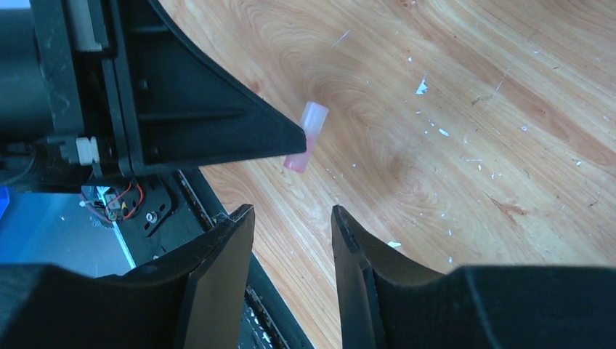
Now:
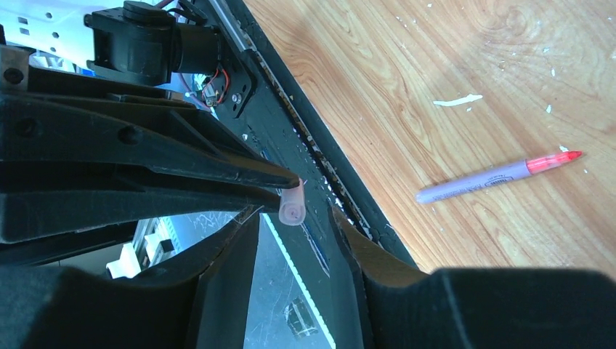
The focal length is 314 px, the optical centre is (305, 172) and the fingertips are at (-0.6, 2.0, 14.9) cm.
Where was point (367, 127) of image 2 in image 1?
[298, 261]
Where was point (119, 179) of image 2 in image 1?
out of view
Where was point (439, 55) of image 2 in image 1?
[363, 206]
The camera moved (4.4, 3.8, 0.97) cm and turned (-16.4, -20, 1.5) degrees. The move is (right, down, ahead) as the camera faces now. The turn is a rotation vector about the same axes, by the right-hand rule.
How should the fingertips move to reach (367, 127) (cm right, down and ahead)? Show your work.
Same point in image 1: (298, 261)
Lens distortion: small
Corrected for the turn = (298, 261) rotated by (16.4, 20, -1.5) degrees = (411, 169)
Parallax in x = 411 - 367 = 44 px
Pixels from centre = 411 - 305 = 106 px
Depth = (focal length * move right - pixels from centre * move ahead) / parallax = (314 * 4.4 - 106 * 0.97) / 44 = (1381.6 - 102.82) / 44 = 1278.78 / 44 = 29.1 cm
Right of the camera = (x - centre x) * depth / focal length = (367 - 305) * 29.1 / 314 = 5.7 cm
Down from the camera = (y - centre y) * depth / focal length = (127 - 172) * 29.1 / 314 = -4.2 cm
Offset = (right, down, depth) - fingertips = (5.7, -4.2, 29.1) - (-0.6, 2.0, 14.9) = (6.3, -6.2, 14.2) cm
Would the fingertips close on that exact spot? no
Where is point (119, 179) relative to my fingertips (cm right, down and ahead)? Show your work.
Same point in image 1: out of view, so can't triangulate
Depth: about 13.9 cm
Right of the camera = (x - centre x) * depth / focal length = (119 - 305) * 13.9 / 314 = -8.2 cm
Down from the camera = (y - centre y) * depth / focal length = (179 - 172) * 13.9 / 314 = 0.3 cm
Offset = (right, down, depth) - fingertips = (-8.2, 0.3, 13.9) - (-0.6, 2.0, 14.9) = (-7.6, -1.7, -1.0) cm
Would the fingertips close on that exact spot? no
